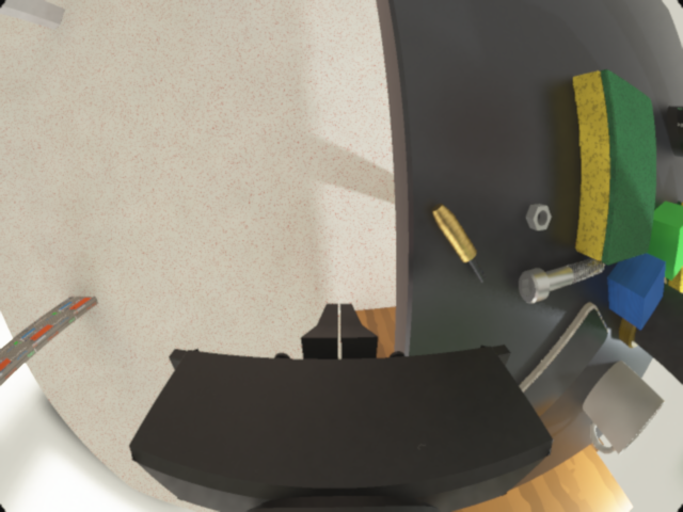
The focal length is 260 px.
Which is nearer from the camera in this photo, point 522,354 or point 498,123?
point 498,123

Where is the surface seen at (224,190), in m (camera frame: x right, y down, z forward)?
(-0.465, -0.261, 0.951)

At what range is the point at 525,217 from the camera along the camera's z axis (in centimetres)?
11.6

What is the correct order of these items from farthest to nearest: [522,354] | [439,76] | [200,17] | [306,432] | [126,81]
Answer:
[126,81], [200,17], [522,354], [439,76], [306,432]

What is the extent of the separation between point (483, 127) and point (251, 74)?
1045 mm

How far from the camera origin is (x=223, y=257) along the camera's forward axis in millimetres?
1038

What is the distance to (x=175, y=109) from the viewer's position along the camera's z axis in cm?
82.5

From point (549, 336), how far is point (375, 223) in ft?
2.93

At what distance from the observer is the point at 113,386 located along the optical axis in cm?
132.3

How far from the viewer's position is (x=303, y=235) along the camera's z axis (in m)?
1.02

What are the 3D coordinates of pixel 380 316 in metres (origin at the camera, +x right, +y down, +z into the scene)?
(0.163, 0.253, 1.072)

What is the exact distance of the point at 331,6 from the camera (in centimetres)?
72.1

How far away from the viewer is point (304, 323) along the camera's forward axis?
1.15 m

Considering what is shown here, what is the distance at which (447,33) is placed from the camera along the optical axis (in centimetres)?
8.6

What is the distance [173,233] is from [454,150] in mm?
1191

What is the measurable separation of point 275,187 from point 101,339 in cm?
160.7
